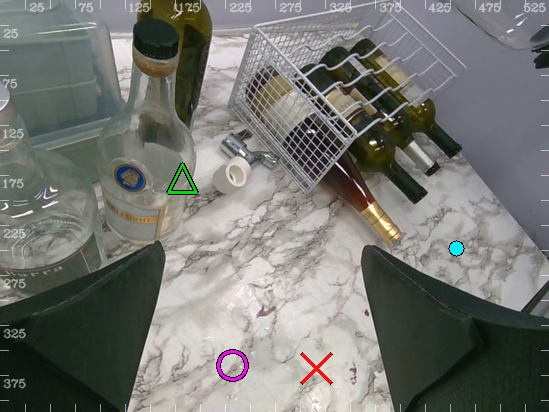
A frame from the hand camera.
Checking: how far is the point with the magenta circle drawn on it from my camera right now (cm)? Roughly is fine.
37

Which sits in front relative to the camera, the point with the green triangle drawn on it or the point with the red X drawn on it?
point with the green triangle drawn on it

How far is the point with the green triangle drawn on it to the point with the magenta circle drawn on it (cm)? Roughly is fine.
21

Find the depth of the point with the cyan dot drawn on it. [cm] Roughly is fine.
59

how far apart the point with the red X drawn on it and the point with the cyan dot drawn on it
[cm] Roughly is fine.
35

